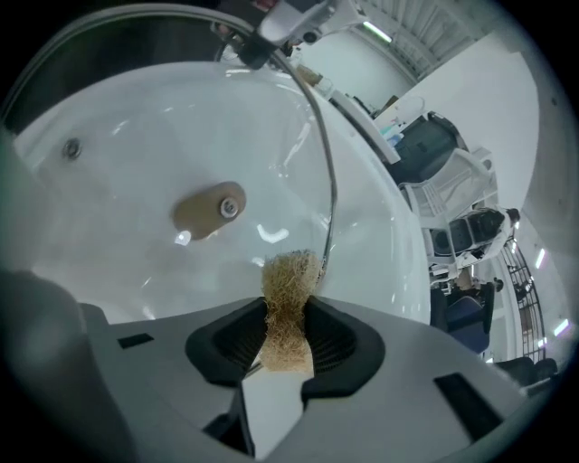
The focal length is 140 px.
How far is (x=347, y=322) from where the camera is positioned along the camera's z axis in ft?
0.200

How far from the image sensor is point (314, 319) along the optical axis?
8.3 cm

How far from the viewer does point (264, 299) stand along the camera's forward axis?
0.313 ft

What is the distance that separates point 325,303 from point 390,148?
2.599 feet

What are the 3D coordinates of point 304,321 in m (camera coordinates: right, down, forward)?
(0.013, 0.071, 0.092)

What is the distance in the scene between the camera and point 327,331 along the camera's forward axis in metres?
0.070

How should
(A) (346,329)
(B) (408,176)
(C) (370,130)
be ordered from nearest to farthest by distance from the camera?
(A) (346,329) → (C) (370,130) → (B) (408,176)

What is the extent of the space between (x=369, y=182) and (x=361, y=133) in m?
0.614

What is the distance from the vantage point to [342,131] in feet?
0.660

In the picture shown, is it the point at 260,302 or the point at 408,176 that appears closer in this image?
the point at 260,302

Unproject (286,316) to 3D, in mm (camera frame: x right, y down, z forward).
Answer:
(-1, 67, 91)

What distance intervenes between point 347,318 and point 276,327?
59 mm

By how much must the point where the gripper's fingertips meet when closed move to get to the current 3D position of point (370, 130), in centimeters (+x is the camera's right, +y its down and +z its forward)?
(40.7, -52.2, 41.3)

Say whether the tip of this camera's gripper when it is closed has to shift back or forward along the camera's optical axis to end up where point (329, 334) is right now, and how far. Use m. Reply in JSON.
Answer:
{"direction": "back", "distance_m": 0.039}

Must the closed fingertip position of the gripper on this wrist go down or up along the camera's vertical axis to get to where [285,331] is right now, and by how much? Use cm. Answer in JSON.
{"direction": "down", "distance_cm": 2.7}

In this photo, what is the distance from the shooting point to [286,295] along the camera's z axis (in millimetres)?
92

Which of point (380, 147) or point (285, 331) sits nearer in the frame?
point (285, 331)

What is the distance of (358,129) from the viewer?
0.562 metres

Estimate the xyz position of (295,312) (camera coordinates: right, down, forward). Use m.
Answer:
(0.006, 0.062, 0.091)

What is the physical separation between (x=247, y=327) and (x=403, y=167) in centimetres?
136.6

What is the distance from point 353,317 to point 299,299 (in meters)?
0.039

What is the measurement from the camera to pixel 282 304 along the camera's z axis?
91 mm

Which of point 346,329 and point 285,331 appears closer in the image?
point 346,329

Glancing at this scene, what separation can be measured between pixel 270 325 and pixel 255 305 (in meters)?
0.026

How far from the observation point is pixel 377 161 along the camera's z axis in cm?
22.7

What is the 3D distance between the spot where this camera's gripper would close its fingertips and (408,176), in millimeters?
1298

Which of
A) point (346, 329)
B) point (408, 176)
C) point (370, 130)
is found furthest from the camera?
point (408, 176)
